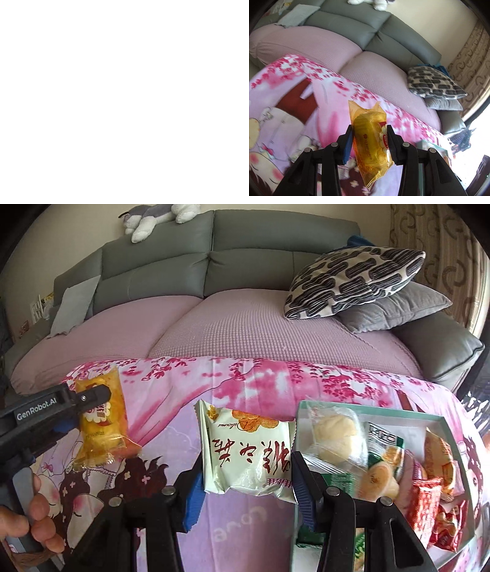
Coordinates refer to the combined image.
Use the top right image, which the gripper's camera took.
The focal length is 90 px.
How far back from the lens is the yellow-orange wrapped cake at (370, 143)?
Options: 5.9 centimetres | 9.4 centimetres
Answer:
9.4 centimetres
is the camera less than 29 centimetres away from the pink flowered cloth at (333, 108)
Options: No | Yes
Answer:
Yes
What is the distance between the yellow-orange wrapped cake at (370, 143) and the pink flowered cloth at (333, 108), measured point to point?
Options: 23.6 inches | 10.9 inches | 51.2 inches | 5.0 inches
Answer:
5.0 inches
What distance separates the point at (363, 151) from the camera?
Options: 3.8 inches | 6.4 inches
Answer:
3.8 inches
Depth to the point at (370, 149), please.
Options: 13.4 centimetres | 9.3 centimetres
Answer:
9.3 centimetres
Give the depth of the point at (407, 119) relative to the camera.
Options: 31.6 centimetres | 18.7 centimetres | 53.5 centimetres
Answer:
31.6 centimetres
